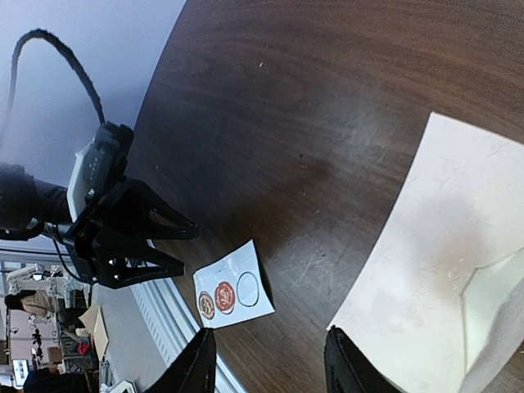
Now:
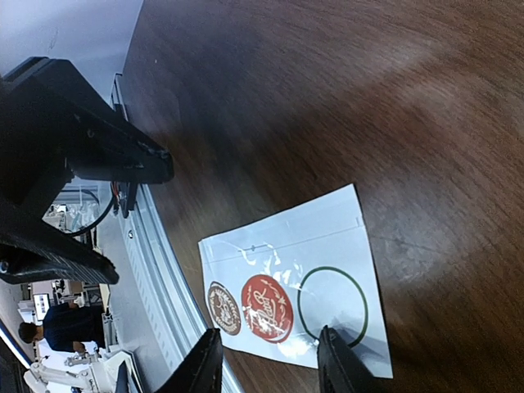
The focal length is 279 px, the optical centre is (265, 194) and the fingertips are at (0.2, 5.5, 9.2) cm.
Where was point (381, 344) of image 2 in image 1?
[265, 299]
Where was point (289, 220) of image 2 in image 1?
[233, 255]
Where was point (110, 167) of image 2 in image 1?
[162, 232]
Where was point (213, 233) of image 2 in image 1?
[201, 267]
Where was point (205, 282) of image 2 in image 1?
[197, 294]
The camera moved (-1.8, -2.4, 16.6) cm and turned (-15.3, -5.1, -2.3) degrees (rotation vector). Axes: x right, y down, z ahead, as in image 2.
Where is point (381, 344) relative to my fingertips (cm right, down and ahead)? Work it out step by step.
Match in image 1: (265, 299)
Lens distortion: too large to triangulate
Depth: about 7.6 cm
Right of the camera: about 3.7 cm
Down from the camera: about 4.8 cm
Offset = (right, down, depth) - fingertips = (3.7, 4.8, 7.6) - (0.2, 5.5, 9.2) = (3.5, -0.7, -1.6) cm
Between the fingers? maybe
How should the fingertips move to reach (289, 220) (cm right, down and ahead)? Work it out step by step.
Match in image 1: (233, 255)
Lens distortion: small
Without the rotation = (233, 255) rotated by (15.3, 5.1, 2.3) degrees = (258, 179)
Shift in y = 179 - 220 = -41 px
Pixels from centre = 179 - 194 = -15 px
Depth = (focal length * move down - pixels from centre * move ahead) / shift = (279 * (-2.4) - (-15) * 16.6) / (-41) = (-669.6 - (-249)) / (-41) = -420.6 / (-41) = 10.3 cm
Right of the camera = (x - centre x) * depth / focal length = (289 - 265) * 10.3 / 279 = 0.9 cm
Down from the camera = (y - centre y) * depth / focal length = (220 - 194) * 10.3 / 279 = 1.0 cm
Offset = (right, down, depth) - fingertips = (0.9, 1.0, 10.3) - (0.2, 5.5, 9.2) = (0.7, -4.5, 1.1) cm
Between the fingers? no
